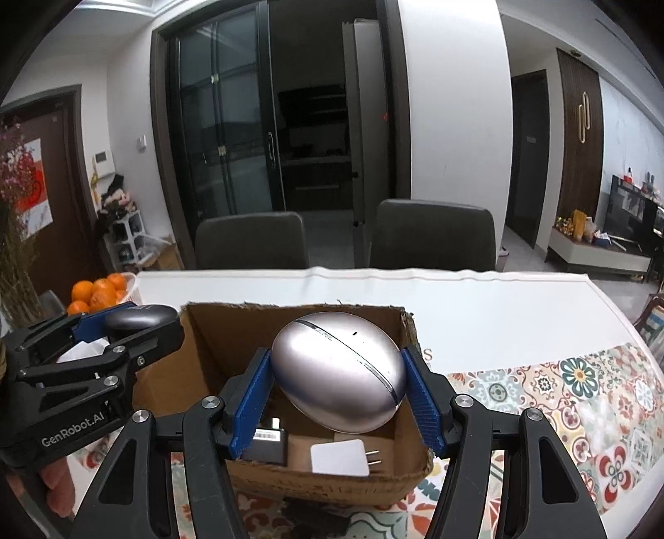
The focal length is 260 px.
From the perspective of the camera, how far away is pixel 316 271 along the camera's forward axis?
23.32 inches

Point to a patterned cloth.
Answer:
(581, 393)

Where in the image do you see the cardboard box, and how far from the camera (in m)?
(216,344), 0.268 m

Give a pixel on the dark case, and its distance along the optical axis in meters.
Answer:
(138, 317), 0.119 meters

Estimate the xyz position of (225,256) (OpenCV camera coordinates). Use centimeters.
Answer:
(-31.4, -8.5, 68.2)

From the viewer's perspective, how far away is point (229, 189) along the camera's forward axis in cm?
144.7

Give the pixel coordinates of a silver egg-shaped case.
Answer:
(338, 373)

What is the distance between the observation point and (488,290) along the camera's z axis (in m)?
0.48

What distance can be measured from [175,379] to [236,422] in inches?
8.04

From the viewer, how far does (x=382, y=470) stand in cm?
21.6

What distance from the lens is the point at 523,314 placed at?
1.325 ft

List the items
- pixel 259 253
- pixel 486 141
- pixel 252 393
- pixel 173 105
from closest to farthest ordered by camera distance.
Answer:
pixel 252 393 < pixel 259 253 < pixel 486 141 < pixel 173 105

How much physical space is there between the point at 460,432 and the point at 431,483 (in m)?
0.22

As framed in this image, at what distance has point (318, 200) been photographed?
119.14 inches

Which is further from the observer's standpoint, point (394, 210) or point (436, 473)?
point (394, 210)

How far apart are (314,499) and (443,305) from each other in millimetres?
394

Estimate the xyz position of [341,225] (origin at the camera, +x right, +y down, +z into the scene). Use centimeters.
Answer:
(6.2, -68.8, 287.0)

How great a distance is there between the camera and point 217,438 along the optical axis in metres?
0.06

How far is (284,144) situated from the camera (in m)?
2.65

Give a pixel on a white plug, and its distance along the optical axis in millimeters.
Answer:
(342, 458), 204 millimeters

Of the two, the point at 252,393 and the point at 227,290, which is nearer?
the point at 252,393

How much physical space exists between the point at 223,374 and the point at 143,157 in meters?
1.80
